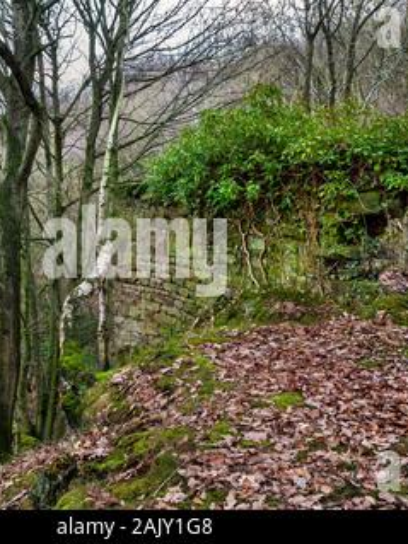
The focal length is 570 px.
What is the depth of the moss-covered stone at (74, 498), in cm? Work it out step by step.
Endpoints: (54, 506), (88, 506)
Real size ≈ 23.4 cm
Apparent size = 88 − 54 = 34 px
Depth = focal length × real size ÷ apparent size = 570 × 23.4 ÷ 34 = 392.3 cm
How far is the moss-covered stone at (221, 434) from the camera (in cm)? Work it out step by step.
Endpoints: (205, 433), (235, 433)
Real size ≈ 22.6 cm
Apparent size = 235 − 205 = 30 px
Depth = focal length × real size ÷ apparent size = 570 × 22.6 ÷ 30 = 429.4 cm
